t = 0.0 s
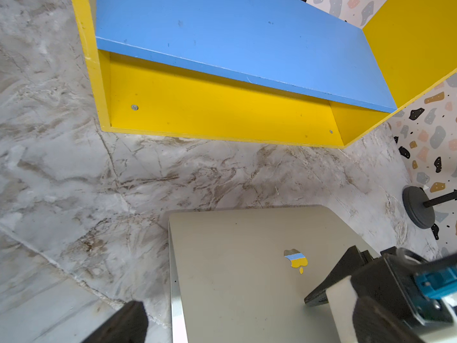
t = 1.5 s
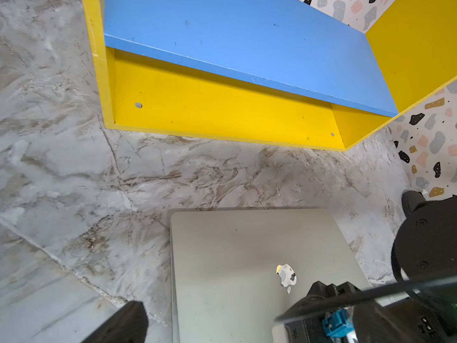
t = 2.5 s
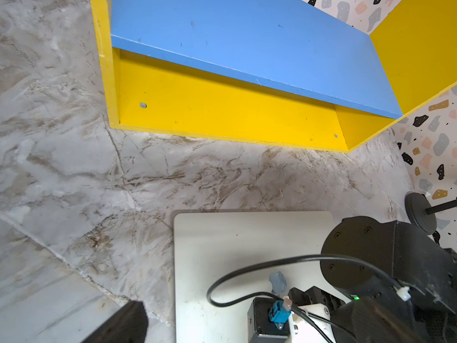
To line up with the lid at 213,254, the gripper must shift left.
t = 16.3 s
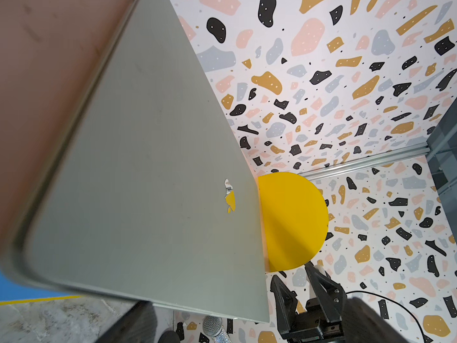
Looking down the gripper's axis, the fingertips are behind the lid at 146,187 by 0.034 m.
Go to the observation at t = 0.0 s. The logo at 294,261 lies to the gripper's right.
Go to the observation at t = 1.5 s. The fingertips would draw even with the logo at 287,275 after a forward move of 0.190 m.
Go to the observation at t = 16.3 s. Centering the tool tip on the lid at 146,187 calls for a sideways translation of 0.052 m left.
